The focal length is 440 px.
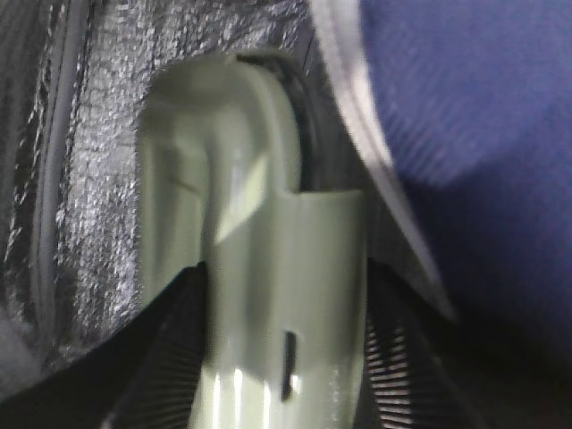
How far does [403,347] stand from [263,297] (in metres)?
0.032

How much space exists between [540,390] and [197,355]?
7.3 centimetres

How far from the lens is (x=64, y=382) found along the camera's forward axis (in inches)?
2.66

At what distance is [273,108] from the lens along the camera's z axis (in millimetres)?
96

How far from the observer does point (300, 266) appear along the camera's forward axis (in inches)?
3.83

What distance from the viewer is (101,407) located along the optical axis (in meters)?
0.060

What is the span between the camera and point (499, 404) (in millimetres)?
60

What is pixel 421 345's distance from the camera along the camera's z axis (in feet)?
0.258

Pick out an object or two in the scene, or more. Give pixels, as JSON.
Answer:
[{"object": "pale green lunch box", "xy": [268, 269]}]

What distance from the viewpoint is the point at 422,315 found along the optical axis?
88 mm

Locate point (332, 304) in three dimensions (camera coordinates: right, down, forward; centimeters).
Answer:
(1.0, 2.4, 9.9)

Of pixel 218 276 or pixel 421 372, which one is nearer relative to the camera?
pixel 421 372

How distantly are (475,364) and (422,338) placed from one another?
0.41 inches

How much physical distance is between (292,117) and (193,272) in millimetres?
45

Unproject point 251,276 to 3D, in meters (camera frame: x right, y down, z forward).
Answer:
(-0.008, 0.018, 0.102)

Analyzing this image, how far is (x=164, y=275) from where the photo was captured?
13.3cm
